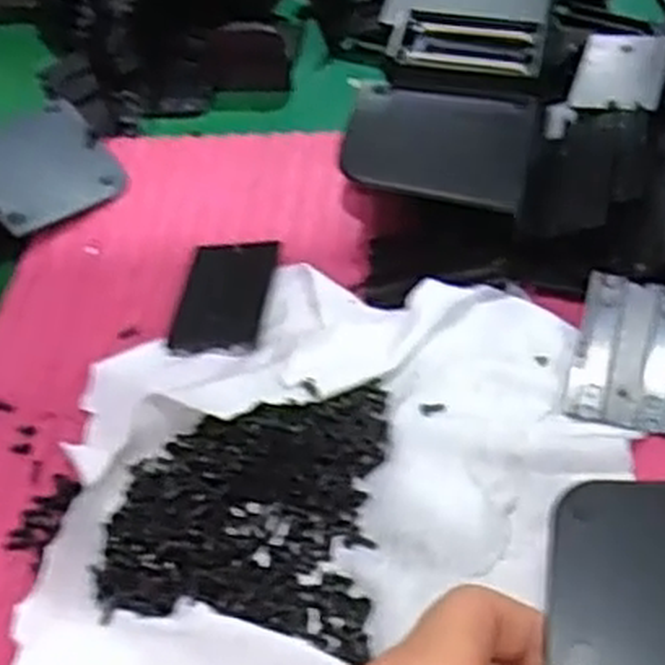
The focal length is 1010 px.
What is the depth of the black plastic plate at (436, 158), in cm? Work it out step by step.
Endpoints: (346, 128), (529, 161)
Physical size ~ 7.1 cm
Size in pixels = sqrt((529 - 346)**2 + (161 - 128)**2) = 186 px
Distance from the camera = focal length * physical size / size in pixels = 1010 * 7.1 / 186 = 38.6 cm
